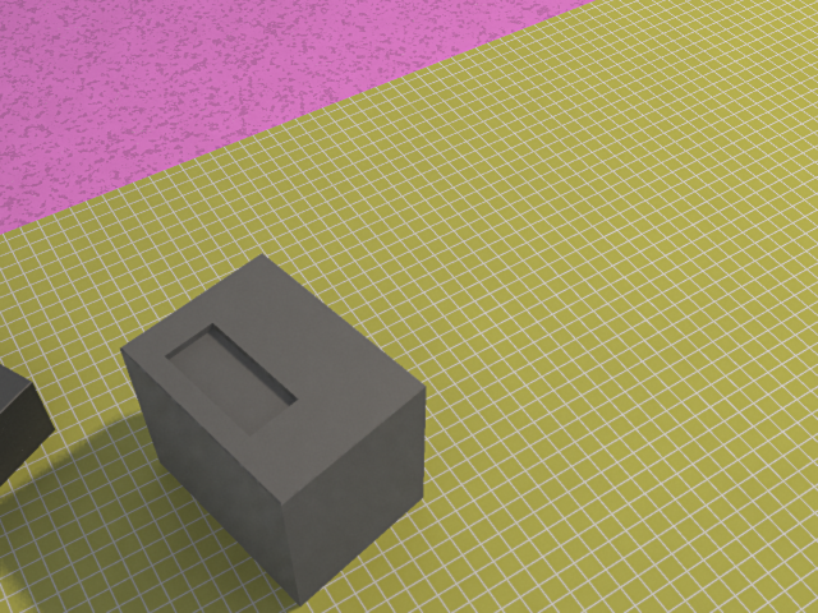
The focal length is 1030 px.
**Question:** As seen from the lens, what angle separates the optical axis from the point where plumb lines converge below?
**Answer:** 40°

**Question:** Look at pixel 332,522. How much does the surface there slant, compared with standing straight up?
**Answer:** 0°

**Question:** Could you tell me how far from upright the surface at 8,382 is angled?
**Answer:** 90°

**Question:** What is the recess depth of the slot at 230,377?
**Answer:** 3 millimeters

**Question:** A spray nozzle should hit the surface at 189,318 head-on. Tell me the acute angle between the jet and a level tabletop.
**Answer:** 90°

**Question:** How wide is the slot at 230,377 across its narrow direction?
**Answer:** 22 millimeters

